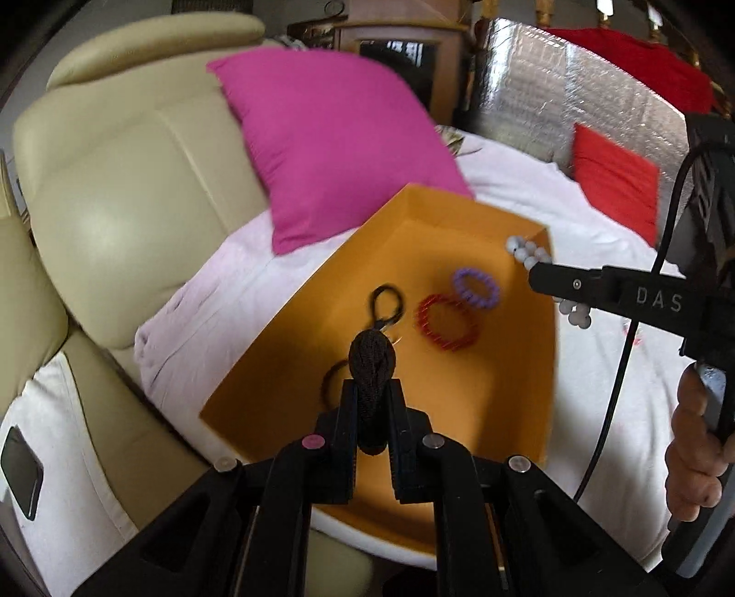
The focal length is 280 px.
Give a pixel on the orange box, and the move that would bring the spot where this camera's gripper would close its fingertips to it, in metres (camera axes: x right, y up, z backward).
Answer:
(460, 215), offset (0.124, 0.168, -0.215)

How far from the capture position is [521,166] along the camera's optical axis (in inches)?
21.10

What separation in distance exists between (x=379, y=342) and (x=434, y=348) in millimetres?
122

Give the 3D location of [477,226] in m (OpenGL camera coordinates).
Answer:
(0.148, 0.118, -0.344)

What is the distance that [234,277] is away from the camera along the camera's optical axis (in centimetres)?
30.0

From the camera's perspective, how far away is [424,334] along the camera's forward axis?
0.809 feet

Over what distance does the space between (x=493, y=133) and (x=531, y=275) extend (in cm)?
104.9

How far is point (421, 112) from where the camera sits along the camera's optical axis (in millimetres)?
409

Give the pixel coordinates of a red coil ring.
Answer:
(448,323)

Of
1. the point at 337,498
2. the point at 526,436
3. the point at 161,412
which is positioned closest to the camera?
the point at 337,498

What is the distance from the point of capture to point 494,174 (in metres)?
0.535

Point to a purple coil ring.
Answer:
(476, 286)

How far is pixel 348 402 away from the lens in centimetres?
10.1

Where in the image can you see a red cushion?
[616, 183]

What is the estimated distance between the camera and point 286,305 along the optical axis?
198mm

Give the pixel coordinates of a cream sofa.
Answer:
(115, 183)

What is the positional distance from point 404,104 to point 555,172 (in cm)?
45.8

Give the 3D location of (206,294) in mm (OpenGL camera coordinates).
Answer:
(-183, 24, -284)

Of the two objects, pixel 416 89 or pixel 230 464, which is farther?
pixel 416 89

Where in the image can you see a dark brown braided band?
(371, 363)

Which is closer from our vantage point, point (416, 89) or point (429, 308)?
point (429, 308)

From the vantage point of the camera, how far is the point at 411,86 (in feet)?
2.255

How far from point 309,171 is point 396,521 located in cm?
34.8
